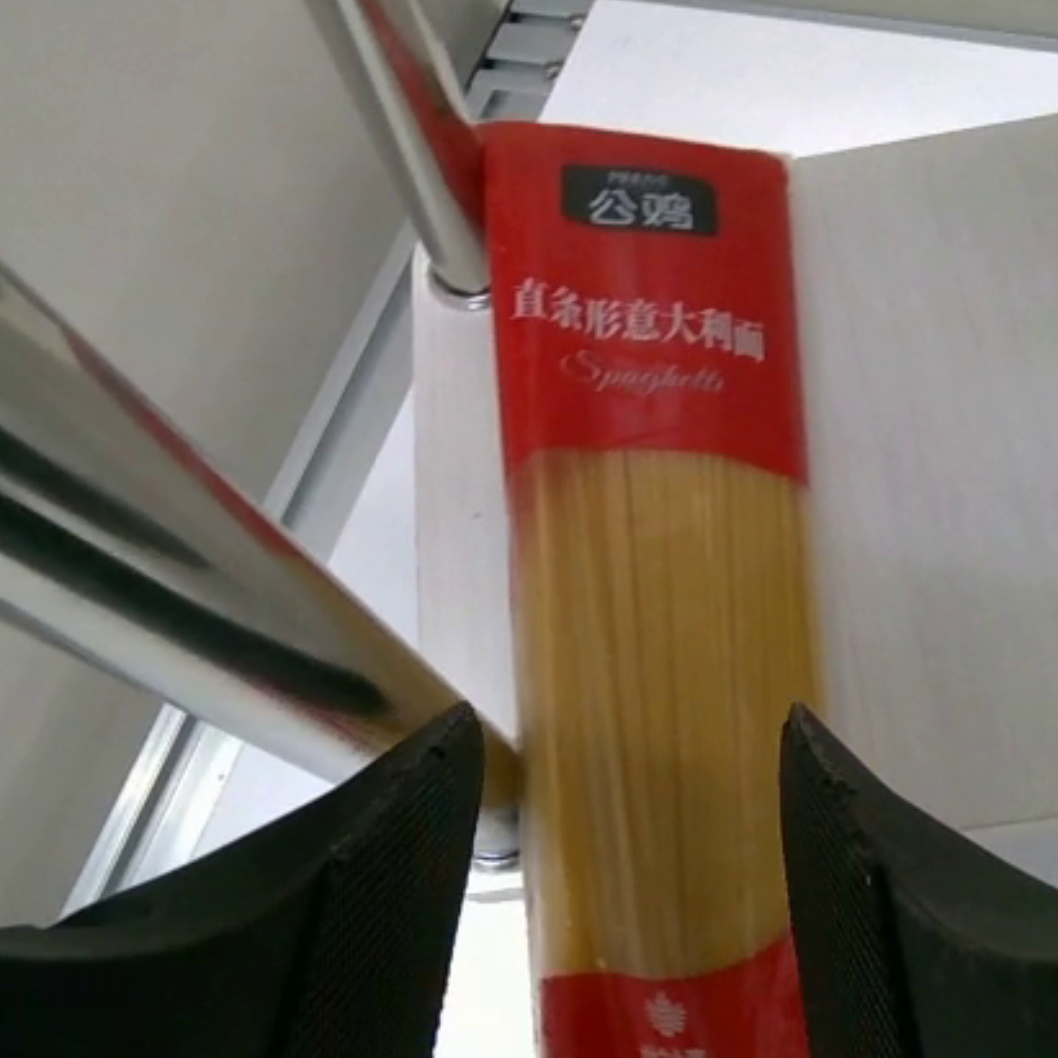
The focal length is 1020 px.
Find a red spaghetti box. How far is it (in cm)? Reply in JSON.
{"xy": [660, 626], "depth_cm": 20.7}
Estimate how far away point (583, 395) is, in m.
0.228
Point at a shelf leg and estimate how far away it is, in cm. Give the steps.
Pixel: (395, 111)
Edges: (377, 144), (464, 104)
Span in the image = √((464 - 377)² + (144 - 104)²) = 96 px
True span ≈ 2.3 cm
Distance from the camera = focal length · true span / span in the image = 1020 · 2.3 / 96 = 24.4 cm
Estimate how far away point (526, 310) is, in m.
0.237
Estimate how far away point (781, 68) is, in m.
0.411
